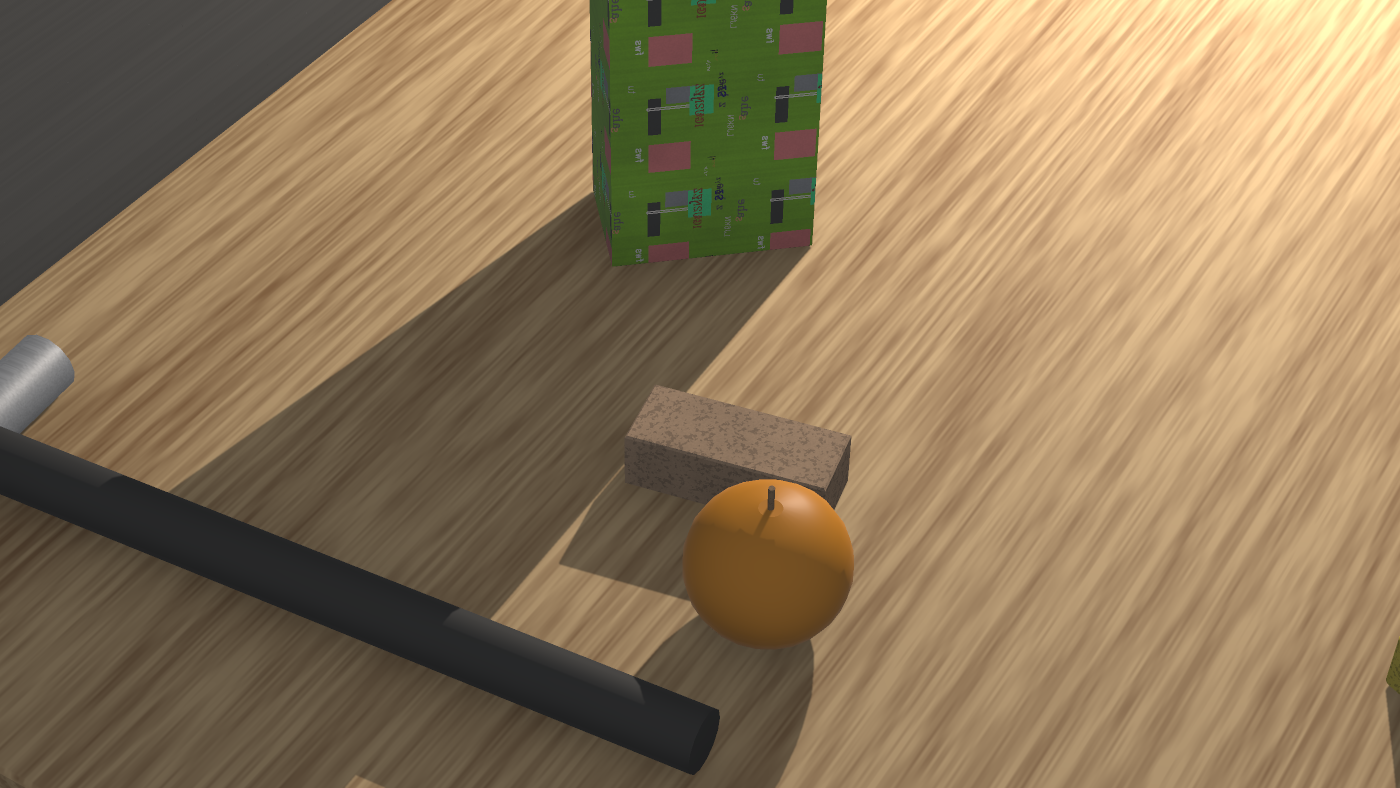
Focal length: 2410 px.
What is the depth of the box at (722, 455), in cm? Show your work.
True span ≈ 8.6 cm
Edges: (629, 431), (844, 487)
Apparent span = sqrt((844 - 629)^2 + (487 - 431)^2) = 222 px
Distance from the camera = focal length * true span / apparent span = 2410 * 8.6 / 222 = 93.4 cm
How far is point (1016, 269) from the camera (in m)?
1.06
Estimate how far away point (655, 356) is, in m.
1.01
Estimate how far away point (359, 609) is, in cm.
87.5
